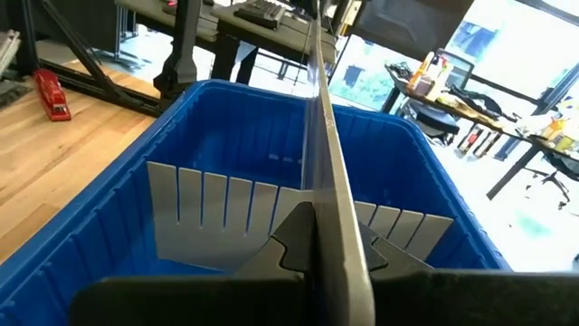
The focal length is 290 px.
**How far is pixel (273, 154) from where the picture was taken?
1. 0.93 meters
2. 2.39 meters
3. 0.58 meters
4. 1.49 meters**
3. 0.58 meters

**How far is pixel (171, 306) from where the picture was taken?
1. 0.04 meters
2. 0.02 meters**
1. 0.04 meters

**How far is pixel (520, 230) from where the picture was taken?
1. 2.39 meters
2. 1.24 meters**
1. 2.39 meters

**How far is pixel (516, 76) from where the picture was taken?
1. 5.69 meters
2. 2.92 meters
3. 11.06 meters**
2. 2.92 meters

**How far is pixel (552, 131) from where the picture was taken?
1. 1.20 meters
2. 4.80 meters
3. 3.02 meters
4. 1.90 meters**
4. 1.90 meters

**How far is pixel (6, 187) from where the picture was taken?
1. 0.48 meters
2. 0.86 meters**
1. 0.48 meters

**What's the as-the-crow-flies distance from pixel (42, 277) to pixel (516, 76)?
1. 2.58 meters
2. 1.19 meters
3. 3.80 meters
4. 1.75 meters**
3. 3.80 meters

